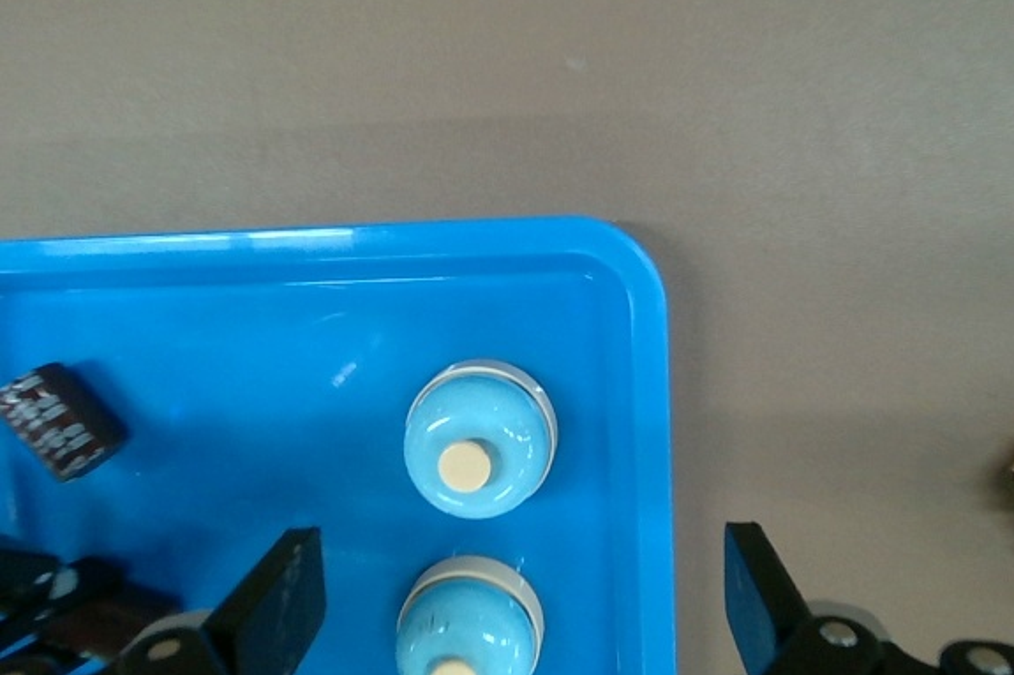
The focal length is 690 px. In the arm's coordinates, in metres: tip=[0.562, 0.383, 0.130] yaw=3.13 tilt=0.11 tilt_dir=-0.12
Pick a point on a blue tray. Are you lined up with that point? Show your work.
Blue tray: at (265, 356)
Going straight down, the gripper lands at: (574, 395)
Error right in the image ≈ -0.138 m
Error up in the image ≈ 0.016 m
Image right, in the arm's axes = (cos(yaw), sin(yaw)) = (cos(3.13), sin(3.13)) = (-1.000, 0.012)
Image up, in the arm's axes = (-sin(yaw), cos(yaw)) = (-0.012, -1.000)
Move = error right × image right + error up × image up = -0.138 × (-1.000, 0.012) + 0.016 × (-0.012, -1.000) = (0.138, -0.018) m
Goal = tip + move = (0.562, 0.383) + (0.138, -0.018) = (0.700, 0.365) m
Length of the move = √(0.138² + (-0.018)²) = 0.139 m
Lined up (within 0.02 m)? 0.139 ≥ 0.02, so no
